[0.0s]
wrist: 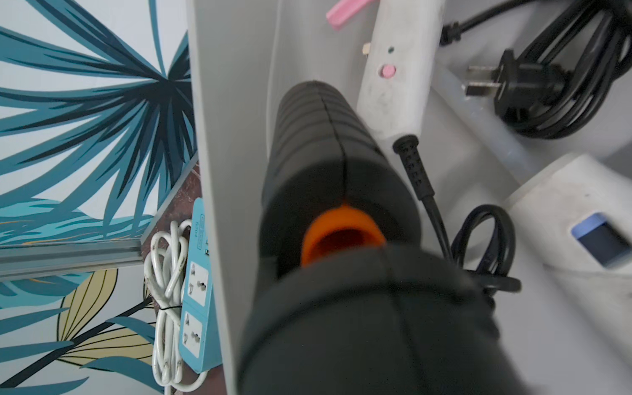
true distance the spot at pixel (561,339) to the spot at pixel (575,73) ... 4.5 in
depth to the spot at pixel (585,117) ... 4.5 in
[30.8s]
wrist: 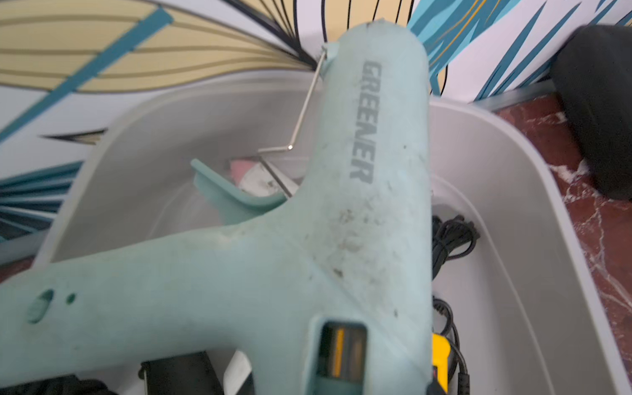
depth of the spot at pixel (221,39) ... 8.0 in
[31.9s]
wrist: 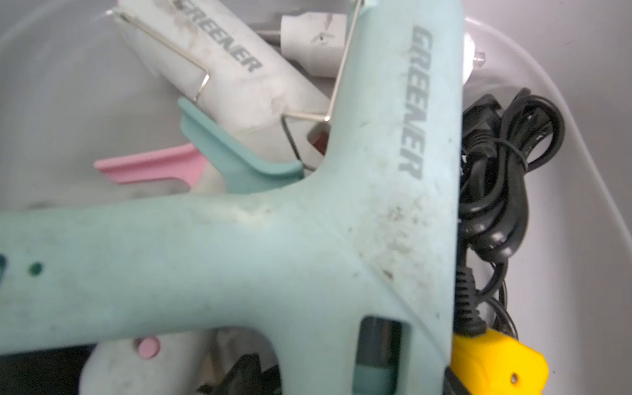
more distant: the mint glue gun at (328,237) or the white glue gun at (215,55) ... the white glue gun
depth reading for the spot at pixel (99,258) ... 2.6 in
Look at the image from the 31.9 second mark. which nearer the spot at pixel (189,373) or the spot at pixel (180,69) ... the spot at pixel (189,373)
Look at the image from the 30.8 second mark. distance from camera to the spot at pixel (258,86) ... 8.8 in
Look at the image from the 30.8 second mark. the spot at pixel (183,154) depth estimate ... 9.8 in
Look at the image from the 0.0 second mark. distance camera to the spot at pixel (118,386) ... 16.1 in
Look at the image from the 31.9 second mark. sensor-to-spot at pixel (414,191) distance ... 2.9 in
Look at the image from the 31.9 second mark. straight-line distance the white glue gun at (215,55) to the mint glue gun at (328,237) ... 3.8 in
